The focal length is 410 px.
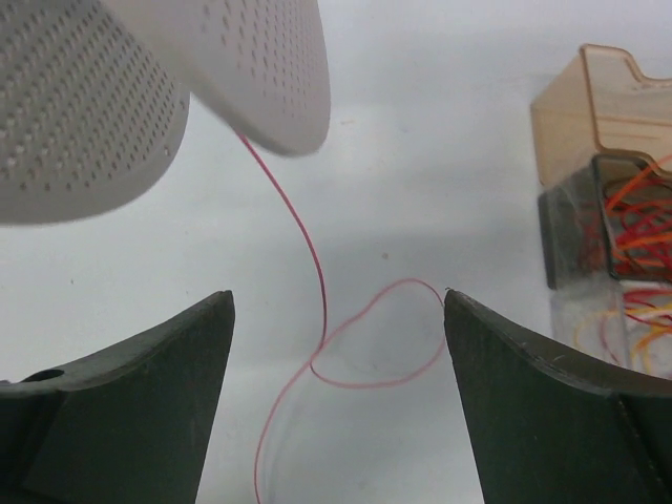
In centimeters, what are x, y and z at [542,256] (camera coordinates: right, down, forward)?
(14.9, 0.1, 30.2)

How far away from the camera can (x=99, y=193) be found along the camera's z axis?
111 millimetres

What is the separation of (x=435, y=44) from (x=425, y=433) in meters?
0.30

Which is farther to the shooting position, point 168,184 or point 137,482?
point 168,184

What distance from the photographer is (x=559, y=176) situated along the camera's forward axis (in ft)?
0.96

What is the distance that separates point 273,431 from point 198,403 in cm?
14.8

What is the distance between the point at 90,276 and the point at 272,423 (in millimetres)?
145

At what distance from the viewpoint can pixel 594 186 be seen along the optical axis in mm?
253

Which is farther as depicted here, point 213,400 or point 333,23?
point 333,23

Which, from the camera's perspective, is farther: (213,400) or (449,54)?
(449,54)

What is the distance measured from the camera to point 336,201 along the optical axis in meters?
0.29

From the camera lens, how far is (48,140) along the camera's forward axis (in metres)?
0.10

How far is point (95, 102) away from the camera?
0.11 metres

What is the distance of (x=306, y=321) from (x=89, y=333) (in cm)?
13.1

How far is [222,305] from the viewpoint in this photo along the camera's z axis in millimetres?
137

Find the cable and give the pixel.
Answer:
[323,299]

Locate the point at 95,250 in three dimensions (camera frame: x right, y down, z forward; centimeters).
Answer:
(-15.6, -0.3, 25.9)

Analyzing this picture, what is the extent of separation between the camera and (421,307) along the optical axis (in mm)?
279
